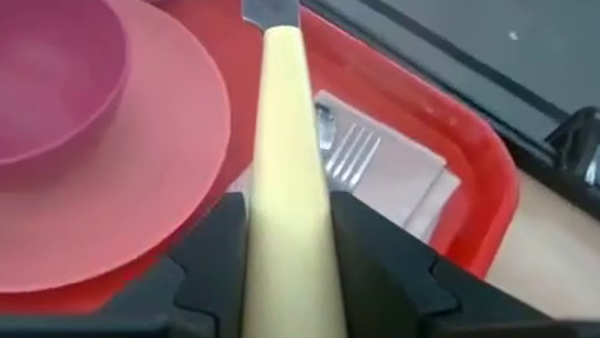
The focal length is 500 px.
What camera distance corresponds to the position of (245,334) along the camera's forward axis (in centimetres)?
7.9

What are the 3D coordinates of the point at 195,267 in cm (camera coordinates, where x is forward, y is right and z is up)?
(7.1, -1.5, -1.4)

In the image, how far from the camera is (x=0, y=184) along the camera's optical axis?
23.3 centimetres

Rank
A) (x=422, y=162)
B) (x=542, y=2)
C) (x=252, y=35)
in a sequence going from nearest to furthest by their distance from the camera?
1. (x=422, y=162)
2. (x=252, y=35)
3. (x=542, y=2)

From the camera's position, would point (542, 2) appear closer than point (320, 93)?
No

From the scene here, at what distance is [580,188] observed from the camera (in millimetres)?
402

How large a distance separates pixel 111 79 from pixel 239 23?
17.7 centimetres

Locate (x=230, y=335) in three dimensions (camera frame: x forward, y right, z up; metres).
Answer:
(0.070, -0.010, -0.023)

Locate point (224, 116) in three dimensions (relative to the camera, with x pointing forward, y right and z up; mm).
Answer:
(337, -53, 36)

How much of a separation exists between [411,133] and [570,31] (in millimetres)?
2141

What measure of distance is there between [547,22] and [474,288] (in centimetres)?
243.5

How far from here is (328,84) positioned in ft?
1.350

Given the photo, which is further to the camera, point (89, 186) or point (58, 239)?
point (89, 186)

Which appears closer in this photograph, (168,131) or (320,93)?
(168,131)

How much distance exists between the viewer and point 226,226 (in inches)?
3.40

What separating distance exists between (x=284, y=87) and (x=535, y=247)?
324 mm

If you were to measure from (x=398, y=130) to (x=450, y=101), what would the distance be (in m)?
0.045

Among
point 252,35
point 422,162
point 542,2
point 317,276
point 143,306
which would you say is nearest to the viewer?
point 143,306

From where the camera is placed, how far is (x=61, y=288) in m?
0.270

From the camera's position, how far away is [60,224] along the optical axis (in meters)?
0.277

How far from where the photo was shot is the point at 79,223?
280mm

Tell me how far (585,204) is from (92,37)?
377 mm

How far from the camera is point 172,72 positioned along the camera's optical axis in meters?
0.358
